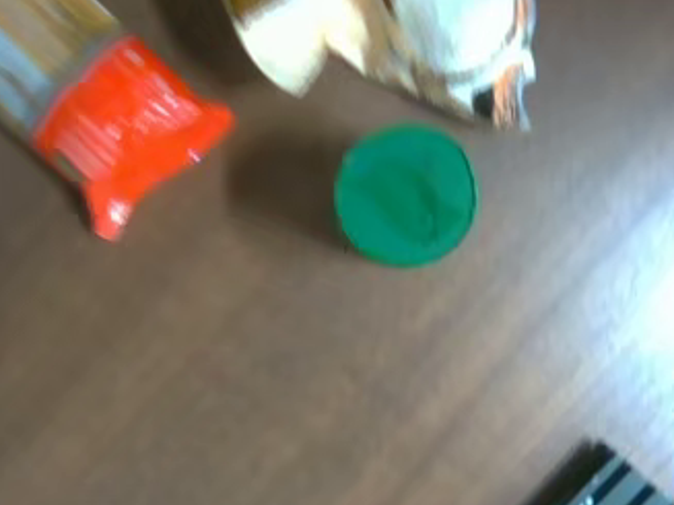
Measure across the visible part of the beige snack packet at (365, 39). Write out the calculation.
Real size ~ 15.0 cm
Edges: (242, 39), (530, 39)
Size in pixels = 530 - 242 = 288 px
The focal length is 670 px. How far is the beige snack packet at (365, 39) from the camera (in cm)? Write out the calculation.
Distance = focal length * real size / size in pixels = 670 * 15.0 / 288 = 34.9 cm
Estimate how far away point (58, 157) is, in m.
0.356
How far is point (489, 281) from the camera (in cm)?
39.3
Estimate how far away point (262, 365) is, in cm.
40.0
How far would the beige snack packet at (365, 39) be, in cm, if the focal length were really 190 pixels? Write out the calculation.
Distance = focal length * real size / size in pixels = 190 * 15.0 / 288 = 9.9 cm
